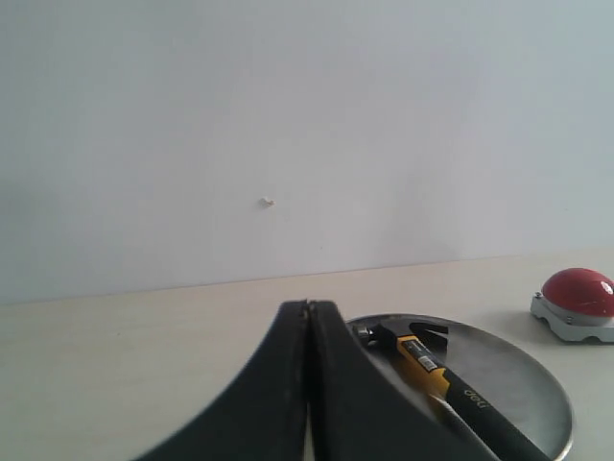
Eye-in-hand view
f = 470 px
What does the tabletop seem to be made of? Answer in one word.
Wood

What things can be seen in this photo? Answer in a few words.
A hammer-like tool, round dark plate, red button, table and wall

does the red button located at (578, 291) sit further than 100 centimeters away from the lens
No.

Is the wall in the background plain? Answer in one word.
Yes

